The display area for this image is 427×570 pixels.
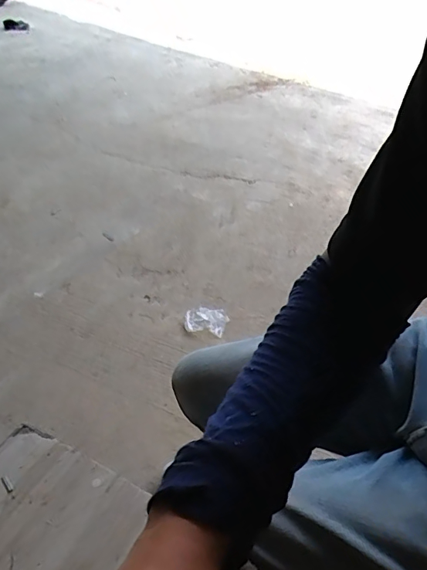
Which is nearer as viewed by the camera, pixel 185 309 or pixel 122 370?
pixel 122 370

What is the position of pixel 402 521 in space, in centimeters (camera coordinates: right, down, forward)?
(15.2, 19.0, 35.0)

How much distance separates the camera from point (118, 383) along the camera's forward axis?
1108mm

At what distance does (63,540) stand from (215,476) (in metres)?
0.244

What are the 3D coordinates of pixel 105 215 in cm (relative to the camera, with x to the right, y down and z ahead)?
(-39.6, -25.1, 166.4)

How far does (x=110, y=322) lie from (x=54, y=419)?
0.329 metres

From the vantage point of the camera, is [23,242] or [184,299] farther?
[23,242]

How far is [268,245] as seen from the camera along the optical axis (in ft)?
5.063

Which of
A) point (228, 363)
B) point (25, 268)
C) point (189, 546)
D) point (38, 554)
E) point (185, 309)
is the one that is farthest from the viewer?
point (25, 268)

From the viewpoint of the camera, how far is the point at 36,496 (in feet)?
1.365

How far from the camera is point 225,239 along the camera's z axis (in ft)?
5.183

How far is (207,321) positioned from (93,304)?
1.112 ft

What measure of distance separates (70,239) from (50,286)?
0.766ft

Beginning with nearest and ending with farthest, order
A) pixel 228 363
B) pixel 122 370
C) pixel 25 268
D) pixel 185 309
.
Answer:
pixel 228 363 < pixel 122 370 < pixel 185 309 < pixel 25 268

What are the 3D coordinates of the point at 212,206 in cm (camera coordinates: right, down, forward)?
(-0.4, -29.4, 172.9)

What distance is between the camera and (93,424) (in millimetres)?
1014

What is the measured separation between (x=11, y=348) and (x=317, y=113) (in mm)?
1997

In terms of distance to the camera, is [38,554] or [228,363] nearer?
[38,554]

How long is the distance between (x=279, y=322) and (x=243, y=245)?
1.233m

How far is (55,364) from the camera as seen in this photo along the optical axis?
114.9cm

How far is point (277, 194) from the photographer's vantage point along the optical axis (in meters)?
1.818

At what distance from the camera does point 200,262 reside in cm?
148.3

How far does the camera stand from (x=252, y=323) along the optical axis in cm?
129.5
